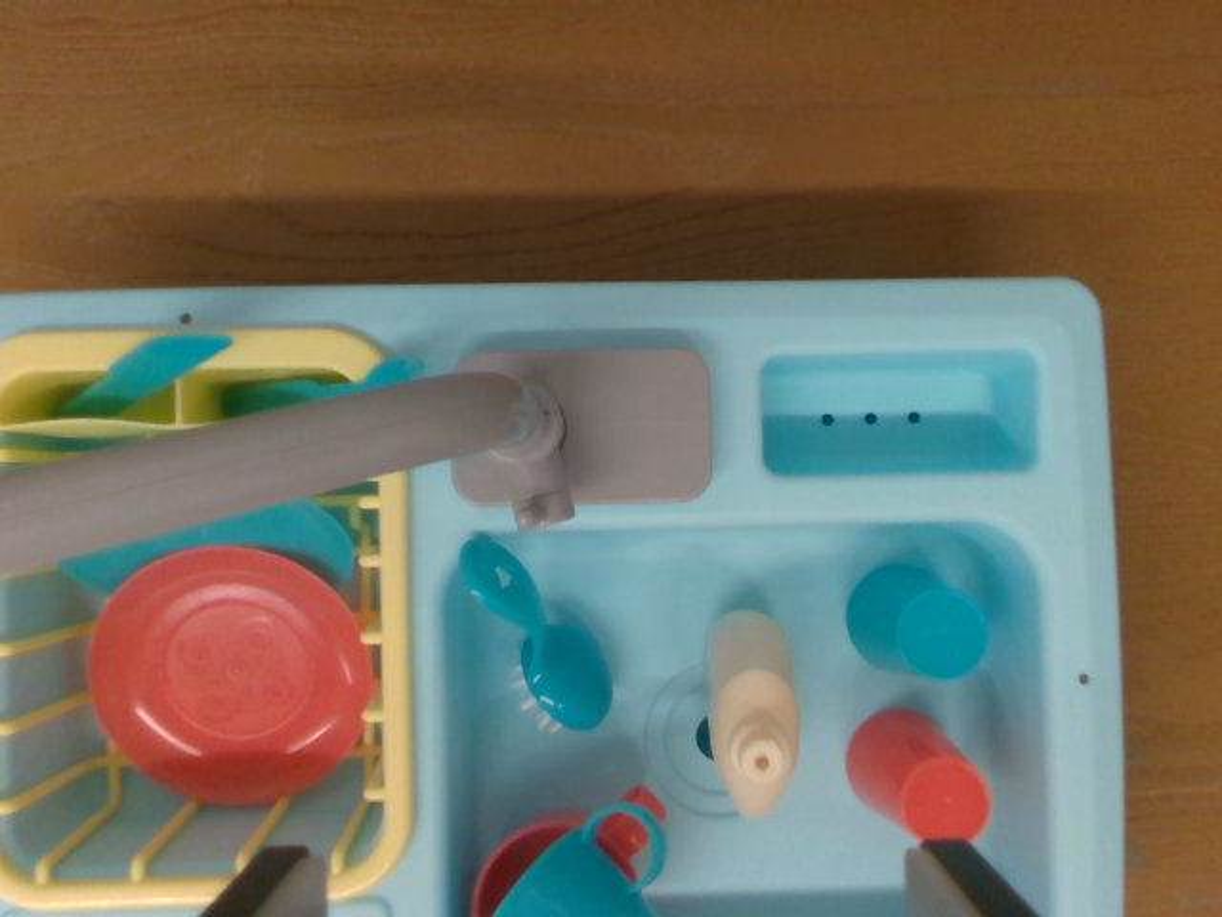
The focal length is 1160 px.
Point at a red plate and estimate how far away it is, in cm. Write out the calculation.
Pixel: (228, 673)
Edge pixels: (230, 547), (230, 805)
Apparent span = 805 − 547 = 258 px
Physical span ≈ 9.8 cm
Distance from the camera = focal length × physical span / apparent span = 1160 × 9.8 / 258 = 44.1 cm
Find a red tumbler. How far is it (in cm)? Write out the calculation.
Pixel: (921, 774)
Edge pixels: (885, 814), (954, 745)
Apparent span = √((954 − 885)² + (814 − 745)²) = 98 px
Physical span ≈ 3.4 cm
Distance from the camera = focal length × physical span / apparent span = 1160 × 3.4 / 98 = 40.2 cm
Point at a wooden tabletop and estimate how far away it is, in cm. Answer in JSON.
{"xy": [611, 117], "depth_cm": 48.6}
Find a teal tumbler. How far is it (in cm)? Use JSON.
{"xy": [919, 623], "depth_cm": 39.4}
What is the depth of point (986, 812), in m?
0.394
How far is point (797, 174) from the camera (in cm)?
48.8
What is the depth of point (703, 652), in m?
0.447
